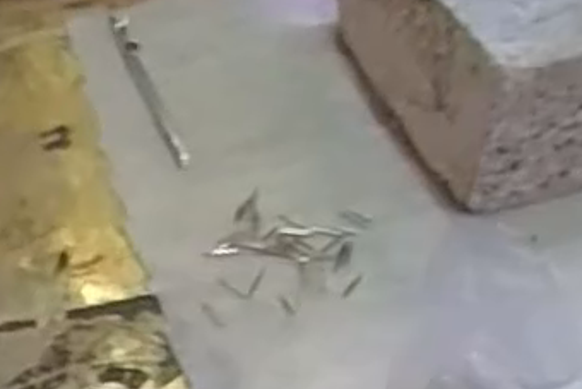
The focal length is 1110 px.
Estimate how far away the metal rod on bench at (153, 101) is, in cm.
49.6
